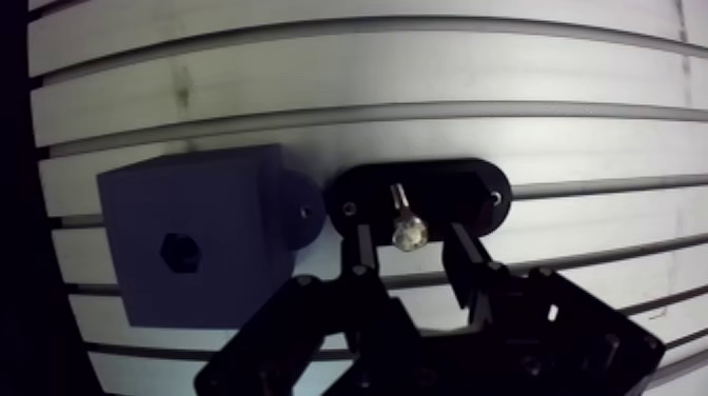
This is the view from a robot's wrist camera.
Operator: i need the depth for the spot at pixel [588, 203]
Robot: 227 mm, roughly.
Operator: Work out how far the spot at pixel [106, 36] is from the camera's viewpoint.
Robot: 207 mm.
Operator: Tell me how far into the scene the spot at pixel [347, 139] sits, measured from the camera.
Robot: Approximately 221 mm.
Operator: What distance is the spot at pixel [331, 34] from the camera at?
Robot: About 209 mm.
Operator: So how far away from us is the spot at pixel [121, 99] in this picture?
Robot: Around 216 mm.
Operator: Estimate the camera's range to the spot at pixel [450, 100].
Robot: 216 mm from the camera.
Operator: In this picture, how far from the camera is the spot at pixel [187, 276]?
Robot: Looks like 164 mm.
